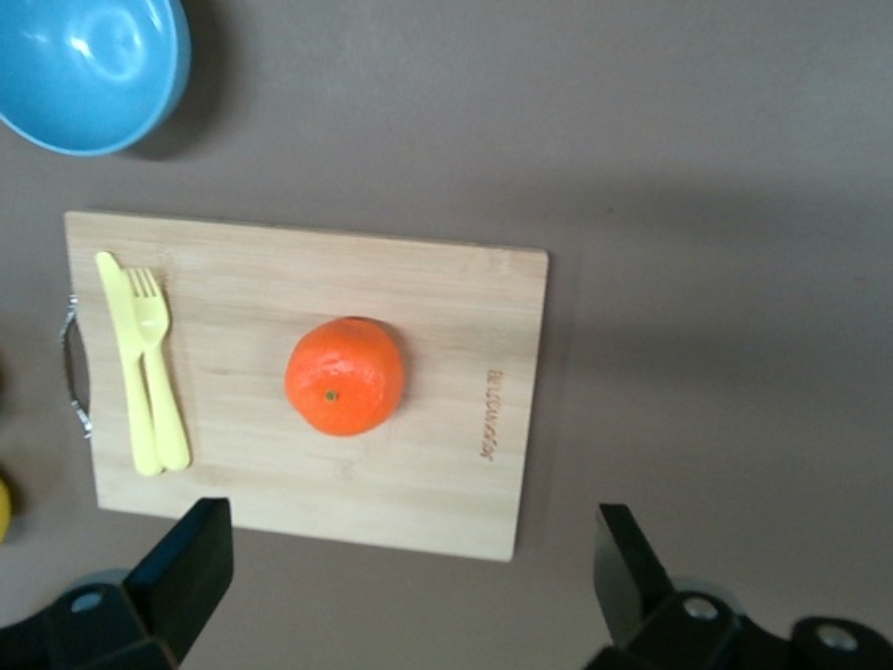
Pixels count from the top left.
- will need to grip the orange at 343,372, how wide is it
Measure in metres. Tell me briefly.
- The physical width of the orange at 343,372 comes out to 0.075 metres.
